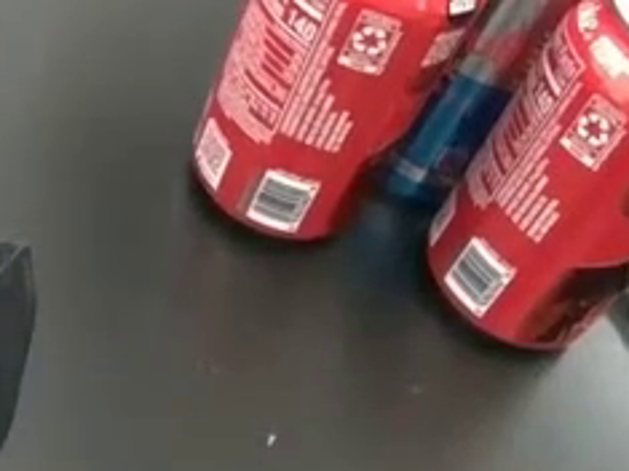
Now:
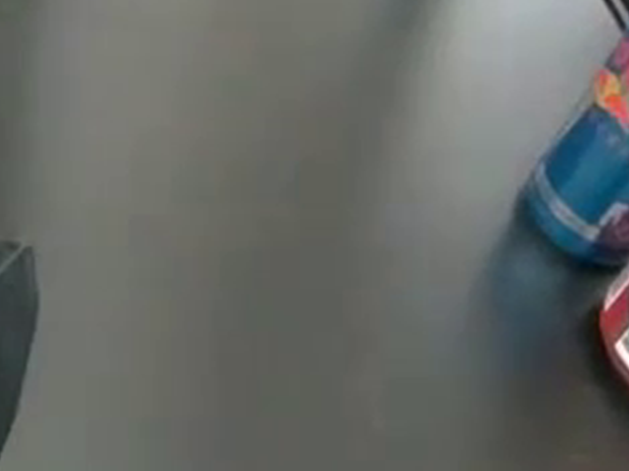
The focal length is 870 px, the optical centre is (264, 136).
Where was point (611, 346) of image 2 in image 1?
[441, 278]
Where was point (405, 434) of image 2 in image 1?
[245, 376]
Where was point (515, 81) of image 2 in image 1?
hidden
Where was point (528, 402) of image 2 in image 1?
[366, 336]
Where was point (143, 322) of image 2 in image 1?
out of view
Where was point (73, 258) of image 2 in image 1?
out of view
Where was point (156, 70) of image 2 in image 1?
out of view
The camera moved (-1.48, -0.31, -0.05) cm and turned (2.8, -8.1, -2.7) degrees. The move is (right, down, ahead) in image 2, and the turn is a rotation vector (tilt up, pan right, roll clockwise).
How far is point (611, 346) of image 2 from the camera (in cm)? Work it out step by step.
Match in image 1: (441, 278)
Lens distortion: small
Corrected for the turn = (441, 278) rotated by (-2.8, 8.1, 2.7) degrees = (568, 340)
Disparity in x = 568 - 611 = -43 px
Pixels from centre = 568 - 264 = 304 px
Depth = (focal length × move right - pixels from centre × move ahead) / disparity = (870 × (-1.48) - 304 × (-0.05)) / (-43) = (-1287.6 - (-15.2)) / (-43) = -1272.4 / (-43) = 29.6 cm
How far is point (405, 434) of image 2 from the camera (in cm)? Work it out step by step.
Match in image 1: (245, 376)
Lens distortion: small
Corrected for the turn = (245, 376) rotated by (-2.8, 8.1, 2.7) degrees = (357, 426)
Disparity in x = 357 - 405 = -48 px
Pixels from centre = 357 - 264 = 93 px
Depth = (focal length × move right - pixels from centre × move ahead) / disparity = (870 × (-1.48) - 93 × (-0.05)) / (-48) = (-1287.6 - (-4.65)) / (-48) = -1282.95 / (-48) = 26.7 cm
